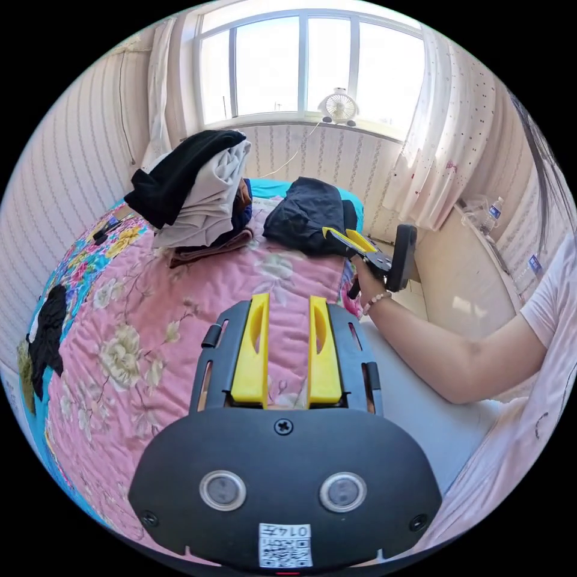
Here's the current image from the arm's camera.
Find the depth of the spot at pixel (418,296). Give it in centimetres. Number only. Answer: 116.4
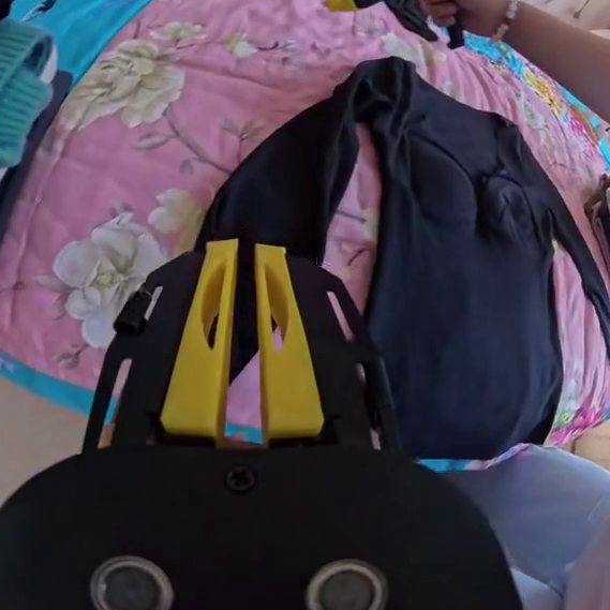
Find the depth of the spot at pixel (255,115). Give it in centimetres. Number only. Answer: 31.9
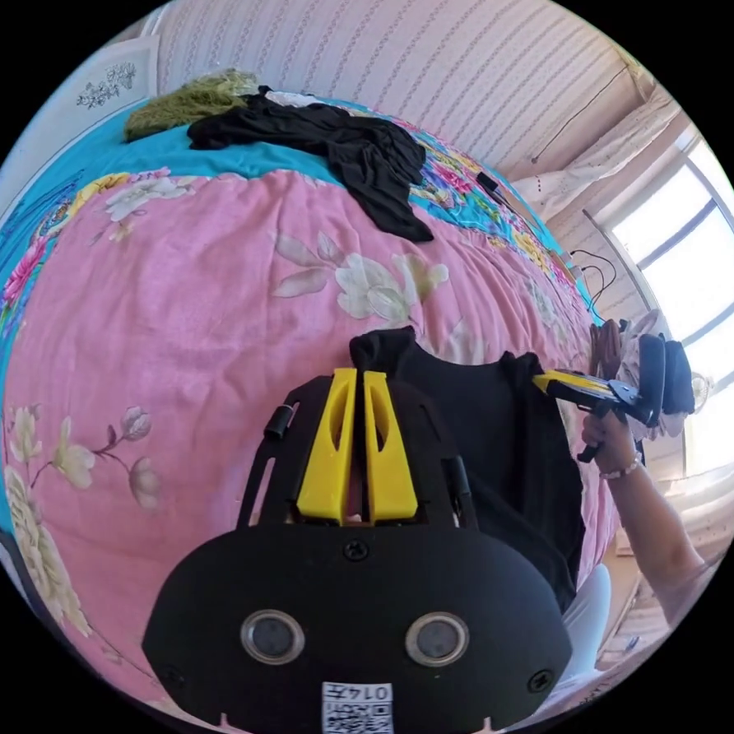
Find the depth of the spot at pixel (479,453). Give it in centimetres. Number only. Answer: 22.4
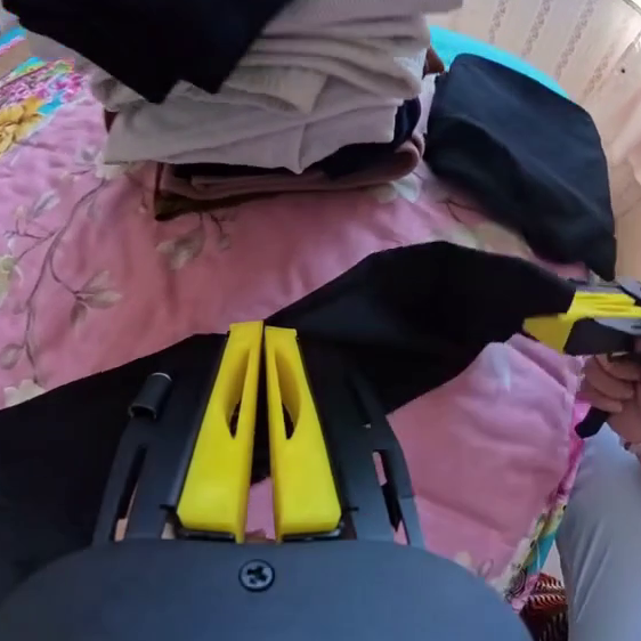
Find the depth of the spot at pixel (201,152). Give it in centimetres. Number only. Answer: 23.2
